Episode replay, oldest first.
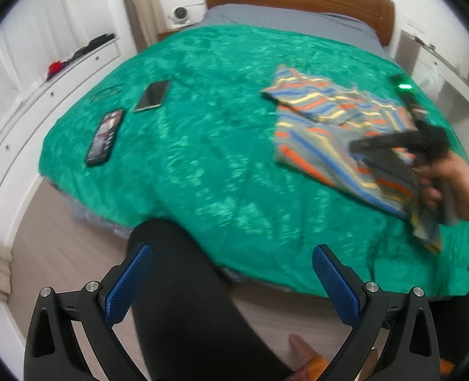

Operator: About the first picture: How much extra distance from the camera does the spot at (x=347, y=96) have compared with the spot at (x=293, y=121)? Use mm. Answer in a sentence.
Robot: The difference in camera distance, the spot at (x=347, y=96) minus the spot at (x=293, y=121), is 73 mm.
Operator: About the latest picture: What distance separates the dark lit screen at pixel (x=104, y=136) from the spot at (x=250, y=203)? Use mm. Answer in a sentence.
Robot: The spot at (x=250, y=203) lies at a distance from the dark lit screen at pixel (x=104, y=136) of about 347 mm.
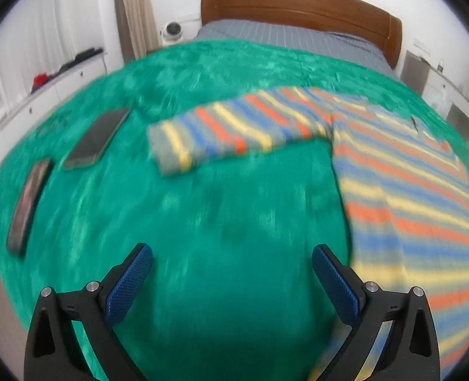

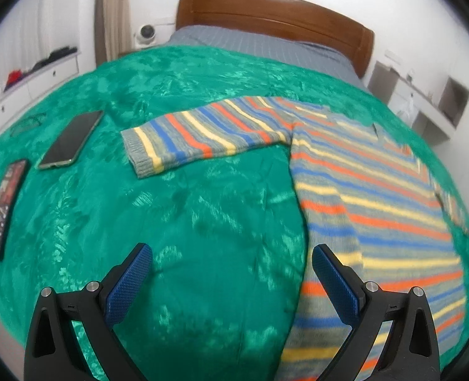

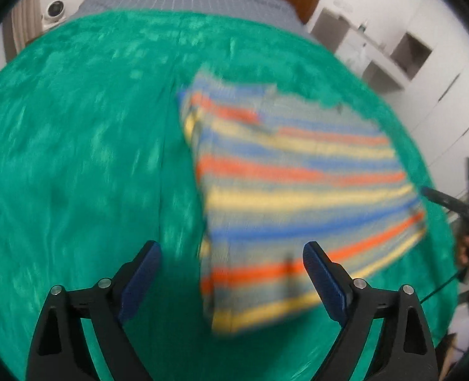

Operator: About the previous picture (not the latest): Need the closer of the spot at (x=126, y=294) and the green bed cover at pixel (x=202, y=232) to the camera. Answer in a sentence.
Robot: For the spot at (x=126, y=294) versus the green bed cover at pixel (x=202, y=232), closer to the camera is the spot at (x=126, y=294).
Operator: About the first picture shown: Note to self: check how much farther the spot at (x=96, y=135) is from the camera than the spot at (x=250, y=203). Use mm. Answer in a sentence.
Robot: Seen from the camera, the spot at (x=96, y=135) lies further off than the spot at (x=250, y=203) by about 98 mm.
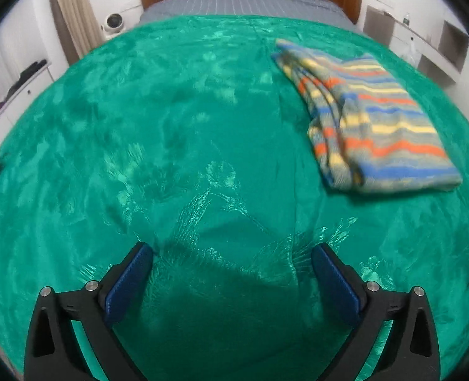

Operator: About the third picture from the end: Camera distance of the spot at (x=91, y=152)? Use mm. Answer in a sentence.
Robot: The camera sees the spot at (x=91, y=152) at a depth of 192 mm.
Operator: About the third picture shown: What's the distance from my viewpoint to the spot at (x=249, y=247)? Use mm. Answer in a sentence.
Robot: The distance from the camera to the spot at (x=249, y=247) is 144 mm.
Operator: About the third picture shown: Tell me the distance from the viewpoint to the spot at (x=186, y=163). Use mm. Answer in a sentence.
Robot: From the lens, the spot at (x=186, y=163) is about 198 mm away.
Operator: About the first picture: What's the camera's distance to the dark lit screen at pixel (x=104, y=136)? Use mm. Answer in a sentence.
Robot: The photo places the dark lit screen at pixel (x=104, y=136) at a depth of 340 mm.
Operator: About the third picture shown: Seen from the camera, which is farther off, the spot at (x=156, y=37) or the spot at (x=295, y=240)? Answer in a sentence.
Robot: Seen from the camera, of the spot at (x=156, y=37) and the spot at (x=295, y=240) the further one is the spot at (x=156, y=37).
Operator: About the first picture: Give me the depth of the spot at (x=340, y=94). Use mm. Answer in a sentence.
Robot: The spot at (x=340, y=94) sits 376 mm from the camera.
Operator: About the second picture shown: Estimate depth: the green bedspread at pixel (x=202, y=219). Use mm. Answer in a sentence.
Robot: The depth of the green bedspread at pixel (x=202, y=219) is 142 mm.
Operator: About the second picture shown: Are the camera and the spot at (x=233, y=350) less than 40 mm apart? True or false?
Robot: False
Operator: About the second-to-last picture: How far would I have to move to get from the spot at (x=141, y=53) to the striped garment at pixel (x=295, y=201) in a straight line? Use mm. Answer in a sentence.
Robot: In the real scene, the spot at (x=141, y=53) and the striped garment at pixel (x=295, y=201) are separated by 337 mm, point to point.
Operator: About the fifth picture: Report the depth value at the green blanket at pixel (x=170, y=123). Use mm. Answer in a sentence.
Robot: The green blanket at pixel (x=170, y=123) lies at roughly 149 mm from the camera.
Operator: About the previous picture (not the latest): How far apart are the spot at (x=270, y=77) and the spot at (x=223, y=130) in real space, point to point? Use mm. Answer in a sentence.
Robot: A straight line from the spot at (x=270, y=77) to the spot at (x=223, y=130) would be 203 mm long.
